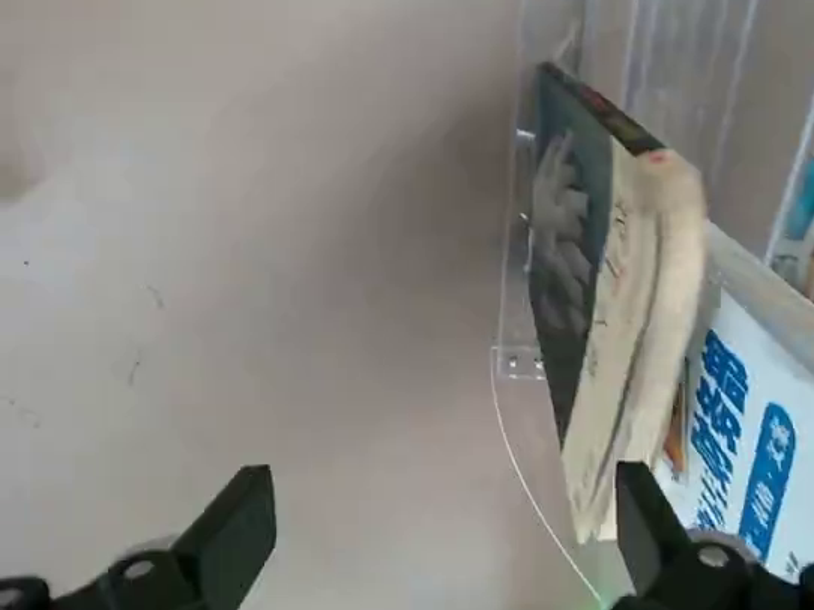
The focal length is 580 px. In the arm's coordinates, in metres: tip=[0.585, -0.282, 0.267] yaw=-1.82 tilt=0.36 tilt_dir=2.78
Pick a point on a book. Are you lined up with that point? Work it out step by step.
Book: at (590, 292)
Spot straight below the gripper: (486, 166)
Gap right in the picture ≈ 0.050 m
Gap up in the picture ≈ -0.007 m
Picture right, in the arm's axes = (cos(yaw), sin(yaw)) = (cos(-1.82), sin(-1.82)) = (-0.247, -0.969)
Picture up, in the arm's axes = (-sin(yaw), cos(yaw)) = (0.969, -0.247)
Move = gap right × picture right + gap up × picture up = 0.050 × (-0.247, -0.969) + (-0.007) × (0.969, -0.247) = (-0.019, -0.047) m
Goal = tip + move = (0.585, -0.282) + (-0.019, -0.047) = (0.566, -0.329) m
Distance to move = √((-0.019)² + (-0.047)²) = 0.051 m
Lined up (within 0.02 m)? 0.051 ≥ 0.02, so no
